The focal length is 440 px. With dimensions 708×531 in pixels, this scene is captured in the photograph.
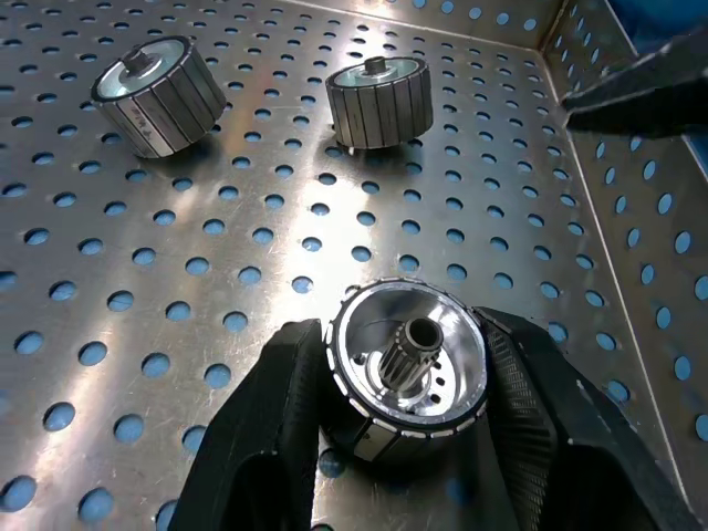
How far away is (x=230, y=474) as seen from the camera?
61mm

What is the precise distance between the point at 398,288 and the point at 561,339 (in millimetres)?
60

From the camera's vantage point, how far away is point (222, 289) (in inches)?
4.96

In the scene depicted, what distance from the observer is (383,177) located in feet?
0.54

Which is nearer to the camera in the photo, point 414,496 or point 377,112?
point 414,496

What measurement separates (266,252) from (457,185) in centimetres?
8.0

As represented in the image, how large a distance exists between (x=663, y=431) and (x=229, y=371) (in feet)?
0.39

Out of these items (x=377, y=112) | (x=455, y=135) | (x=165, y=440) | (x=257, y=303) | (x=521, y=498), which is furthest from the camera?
(x=455, y=135)

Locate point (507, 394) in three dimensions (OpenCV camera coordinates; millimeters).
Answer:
(30, 25, 86)

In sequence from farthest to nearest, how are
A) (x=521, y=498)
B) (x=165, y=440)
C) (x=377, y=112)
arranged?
1. (x=377, y=112)
2. (x=165, y=440)
3. (x=521, y=498)

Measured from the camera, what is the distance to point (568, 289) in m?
0.15

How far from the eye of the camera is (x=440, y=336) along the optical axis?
9.1cm

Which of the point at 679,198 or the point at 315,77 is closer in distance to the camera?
the point at 679,198

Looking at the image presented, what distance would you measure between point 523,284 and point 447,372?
2.28 inches

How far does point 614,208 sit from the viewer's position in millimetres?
161

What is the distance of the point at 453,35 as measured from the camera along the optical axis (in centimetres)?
25.0

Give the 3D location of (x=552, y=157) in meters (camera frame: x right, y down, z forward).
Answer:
(0.086, -0.049, 0.189)

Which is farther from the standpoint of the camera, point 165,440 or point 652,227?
point 652,227

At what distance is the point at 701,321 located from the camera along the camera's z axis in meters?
0.12

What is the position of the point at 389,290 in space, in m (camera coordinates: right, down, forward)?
(0.009, 0.005, 0.108)

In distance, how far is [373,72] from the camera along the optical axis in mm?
157

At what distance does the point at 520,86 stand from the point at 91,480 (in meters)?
0.24

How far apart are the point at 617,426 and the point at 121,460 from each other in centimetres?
10.0
